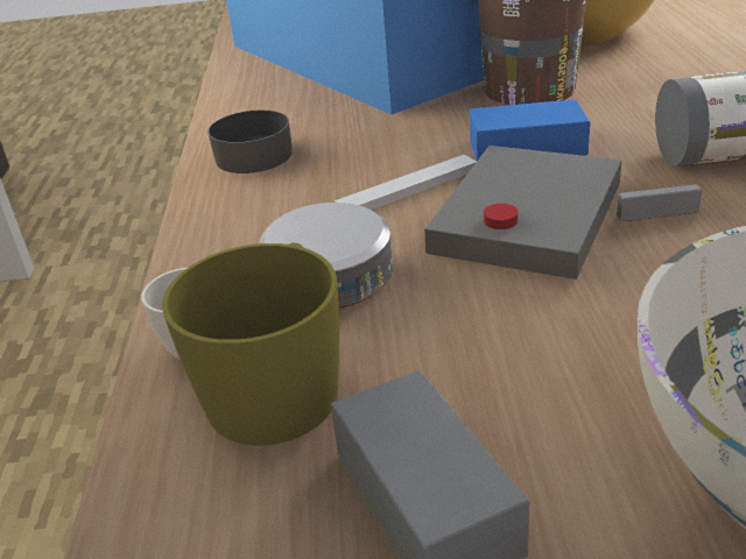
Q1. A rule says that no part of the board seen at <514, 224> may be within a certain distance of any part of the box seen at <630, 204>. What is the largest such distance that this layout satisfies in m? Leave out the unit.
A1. 0.008

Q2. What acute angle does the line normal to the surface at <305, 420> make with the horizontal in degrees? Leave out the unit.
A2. 8

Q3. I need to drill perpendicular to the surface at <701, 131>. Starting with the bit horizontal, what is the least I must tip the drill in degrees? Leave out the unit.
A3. 10

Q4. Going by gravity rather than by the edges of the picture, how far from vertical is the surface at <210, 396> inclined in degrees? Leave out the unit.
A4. 7

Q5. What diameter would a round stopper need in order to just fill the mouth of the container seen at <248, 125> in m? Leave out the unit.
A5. 0.068

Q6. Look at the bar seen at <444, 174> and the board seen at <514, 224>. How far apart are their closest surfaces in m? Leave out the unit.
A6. 0.007

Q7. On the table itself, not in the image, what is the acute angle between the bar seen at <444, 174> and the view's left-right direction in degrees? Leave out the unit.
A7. 31

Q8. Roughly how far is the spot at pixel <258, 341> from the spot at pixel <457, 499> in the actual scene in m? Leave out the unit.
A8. 0.113

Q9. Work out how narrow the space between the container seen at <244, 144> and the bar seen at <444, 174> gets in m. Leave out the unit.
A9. 0.099

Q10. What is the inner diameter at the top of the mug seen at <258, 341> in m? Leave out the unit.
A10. 0.082

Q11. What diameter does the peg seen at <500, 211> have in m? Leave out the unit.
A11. 0.023

